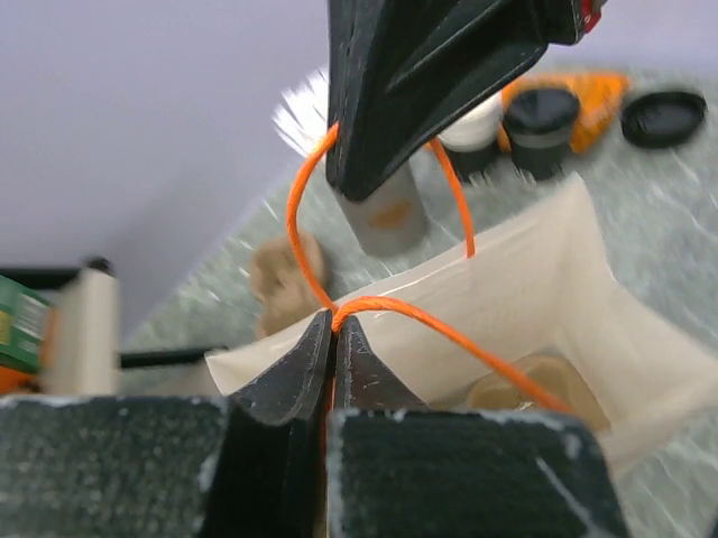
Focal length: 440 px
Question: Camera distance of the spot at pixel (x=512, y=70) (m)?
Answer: 0.139 m.

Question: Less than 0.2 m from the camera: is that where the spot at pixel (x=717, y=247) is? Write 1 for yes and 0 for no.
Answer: 0

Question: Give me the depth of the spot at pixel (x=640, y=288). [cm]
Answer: 47.7 cm.

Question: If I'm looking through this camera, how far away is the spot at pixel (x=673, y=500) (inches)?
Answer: 14.6 in.

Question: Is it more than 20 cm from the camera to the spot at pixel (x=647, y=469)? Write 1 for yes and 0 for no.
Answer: 1

